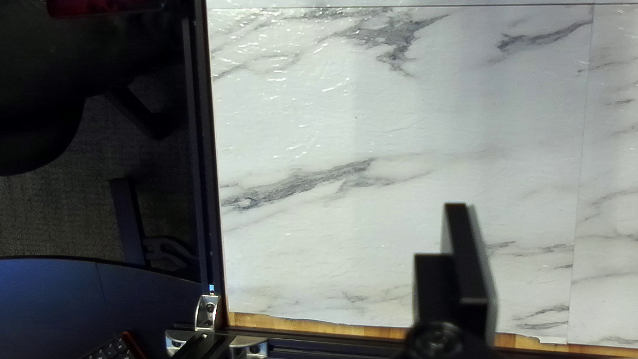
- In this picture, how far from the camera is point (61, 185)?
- I'd estimate 162.7 cm.
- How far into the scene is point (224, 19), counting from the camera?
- I'd estimate 53.1 cm.
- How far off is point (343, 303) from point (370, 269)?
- Approximately 4.1 cm.
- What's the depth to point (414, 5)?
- Point (414, 5) sits about 48.7 cm away.
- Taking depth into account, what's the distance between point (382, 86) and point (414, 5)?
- roughly 6.7 cm
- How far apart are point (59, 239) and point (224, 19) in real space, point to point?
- Around 130.2 cm, point to point.
